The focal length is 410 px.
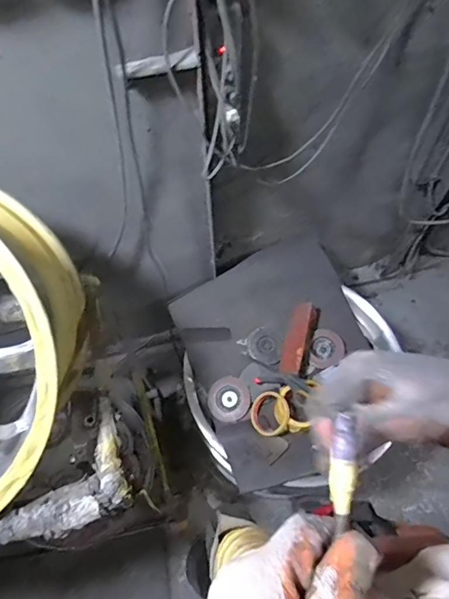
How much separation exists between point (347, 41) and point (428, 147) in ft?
0.994

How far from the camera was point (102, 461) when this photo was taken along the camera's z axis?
534mm

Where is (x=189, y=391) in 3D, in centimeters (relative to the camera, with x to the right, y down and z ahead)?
(-7.6, 19.7, 88.9)

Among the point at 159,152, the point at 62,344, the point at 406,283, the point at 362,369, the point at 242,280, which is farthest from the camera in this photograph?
the point at 406,283

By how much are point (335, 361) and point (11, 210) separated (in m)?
0.687

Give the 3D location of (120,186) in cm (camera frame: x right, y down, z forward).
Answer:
(-19.3, -20.8, 76.5)

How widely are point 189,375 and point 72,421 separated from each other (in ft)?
0.948

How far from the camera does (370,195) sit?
3.381 ft

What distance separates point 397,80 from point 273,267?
18.66 inches

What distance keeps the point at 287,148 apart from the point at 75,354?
0.583 meters

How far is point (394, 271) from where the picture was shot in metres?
1.375

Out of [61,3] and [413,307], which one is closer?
[61,3]

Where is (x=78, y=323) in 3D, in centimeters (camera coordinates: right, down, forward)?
(-22.9, 3.8, 64.9)

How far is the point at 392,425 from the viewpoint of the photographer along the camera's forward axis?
281mm

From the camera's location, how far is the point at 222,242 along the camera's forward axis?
1.090 metres

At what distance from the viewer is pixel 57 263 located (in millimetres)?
617

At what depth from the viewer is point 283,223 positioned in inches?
41.39

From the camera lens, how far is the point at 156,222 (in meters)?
0.827

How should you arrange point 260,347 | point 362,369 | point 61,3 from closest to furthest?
point 362,369 → point 61,3 → point 260,347

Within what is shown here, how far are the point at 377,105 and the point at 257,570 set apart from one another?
87.5cm

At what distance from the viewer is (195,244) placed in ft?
3.042

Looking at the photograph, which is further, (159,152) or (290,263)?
(290,263)

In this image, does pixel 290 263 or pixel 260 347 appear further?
pixel 290 263
